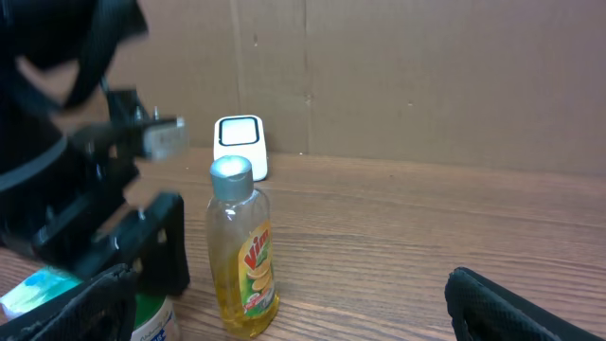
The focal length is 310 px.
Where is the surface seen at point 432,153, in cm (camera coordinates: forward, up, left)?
(59.0, 2.9, -25.4)

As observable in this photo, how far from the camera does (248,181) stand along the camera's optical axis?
23.1 centimetres

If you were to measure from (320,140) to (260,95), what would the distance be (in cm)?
15.4

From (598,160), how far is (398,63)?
0.38 metres

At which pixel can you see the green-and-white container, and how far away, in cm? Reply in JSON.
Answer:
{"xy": [151, 317], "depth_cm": 21.1}

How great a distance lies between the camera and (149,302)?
21.2 centimetres

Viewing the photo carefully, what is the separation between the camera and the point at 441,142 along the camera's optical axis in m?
0.57

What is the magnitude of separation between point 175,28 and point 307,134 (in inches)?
13.52

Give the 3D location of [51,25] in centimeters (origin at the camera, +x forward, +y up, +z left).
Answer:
(13.5, 6.4, 11.1)

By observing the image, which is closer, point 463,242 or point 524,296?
point 524,296

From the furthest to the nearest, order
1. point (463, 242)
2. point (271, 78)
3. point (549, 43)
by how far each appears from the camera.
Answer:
point (271, 78) > point (549, 43) > point (463, 242)

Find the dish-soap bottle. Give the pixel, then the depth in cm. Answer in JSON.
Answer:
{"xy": [244, 251], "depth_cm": 23.9}

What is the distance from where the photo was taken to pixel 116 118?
0.22 metres

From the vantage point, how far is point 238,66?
618 millimetres

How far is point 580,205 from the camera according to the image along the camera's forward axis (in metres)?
0.45

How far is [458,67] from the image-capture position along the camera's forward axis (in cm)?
51.7

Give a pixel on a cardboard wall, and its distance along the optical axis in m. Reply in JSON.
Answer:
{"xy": [427, 77], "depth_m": 0.535}

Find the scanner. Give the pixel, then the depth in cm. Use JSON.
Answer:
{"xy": [240, 142], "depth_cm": 54.4}

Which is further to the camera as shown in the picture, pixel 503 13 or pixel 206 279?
pixel 503 13

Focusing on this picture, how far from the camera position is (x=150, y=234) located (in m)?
0.17

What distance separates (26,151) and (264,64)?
1.624 feet
